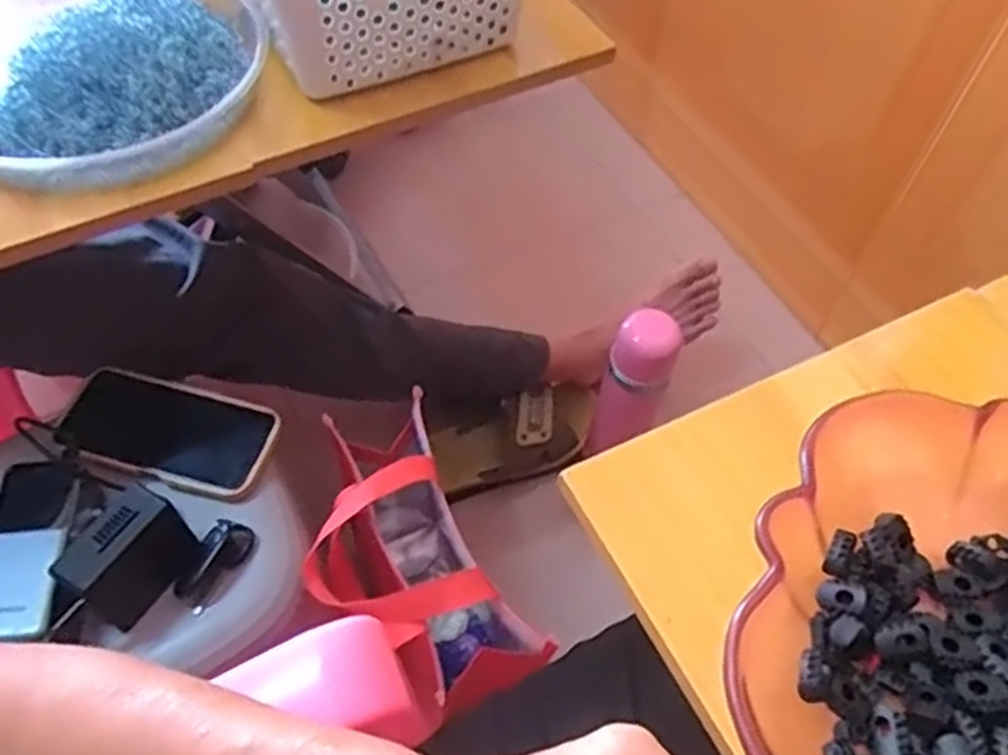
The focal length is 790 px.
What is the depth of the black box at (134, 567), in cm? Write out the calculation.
Endpoints: (175, 508), (85, 605)
Real span ≈ 9.0 cm
Span in the image = √((175 − 85)² + (605 − 508)²) = 132 px
Distance = focal length × real span ÷ span in the image = 790 × 9.0 ÷ 132 = 53.9 cm
